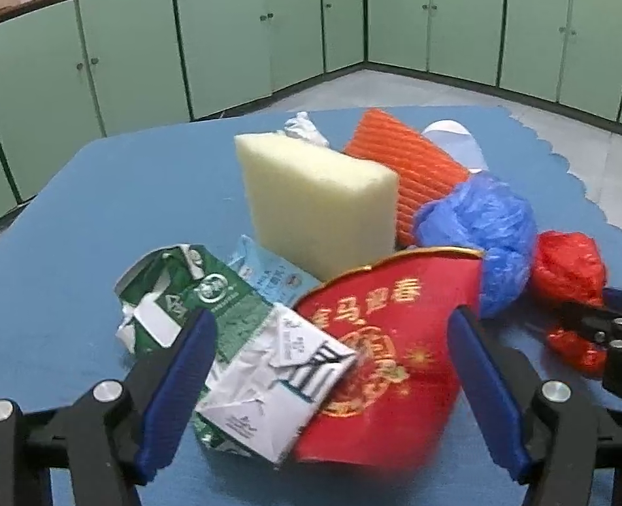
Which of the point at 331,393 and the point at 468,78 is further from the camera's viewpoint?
the point at 468,78

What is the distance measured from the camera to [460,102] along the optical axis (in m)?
1.943

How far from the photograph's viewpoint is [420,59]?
87.83 inches

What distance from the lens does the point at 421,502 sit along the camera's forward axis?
0.458 ft

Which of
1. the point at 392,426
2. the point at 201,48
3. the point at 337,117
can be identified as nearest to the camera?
the point at 392,426

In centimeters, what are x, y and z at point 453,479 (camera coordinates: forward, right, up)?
(14.5, 5.9, -9.9)

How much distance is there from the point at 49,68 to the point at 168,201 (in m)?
1.337

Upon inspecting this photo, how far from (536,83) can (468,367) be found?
2.294 metres

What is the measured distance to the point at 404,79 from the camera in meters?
2.295

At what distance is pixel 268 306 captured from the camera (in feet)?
0.640

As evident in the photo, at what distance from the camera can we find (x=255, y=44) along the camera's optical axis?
1.804m

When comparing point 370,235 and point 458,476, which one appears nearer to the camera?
point 458,476

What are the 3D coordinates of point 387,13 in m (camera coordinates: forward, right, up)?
(2.193, 0.471, 1.510)

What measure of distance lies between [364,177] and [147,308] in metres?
0.130

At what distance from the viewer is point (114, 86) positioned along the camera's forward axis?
1393 mm

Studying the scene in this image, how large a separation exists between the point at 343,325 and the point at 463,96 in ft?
7.322

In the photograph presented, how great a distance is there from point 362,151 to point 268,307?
0.157m

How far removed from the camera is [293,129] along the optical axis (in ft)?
1.090

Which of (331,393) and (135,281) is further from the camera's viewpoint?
(135,281)

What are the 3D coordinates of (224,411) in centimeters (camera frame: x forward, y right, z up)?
(13.4, -3.1, -5.7)

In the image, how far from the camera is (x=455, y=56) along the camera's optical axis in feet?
6.780

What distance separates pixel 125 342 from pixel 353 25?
257.0 cm

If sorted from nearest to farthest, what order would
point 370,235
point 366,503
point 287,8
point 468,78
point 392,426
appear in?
1. point 392,426
2. point 366,503
3. point 370,235
4. point 287,8
5. point 468,78
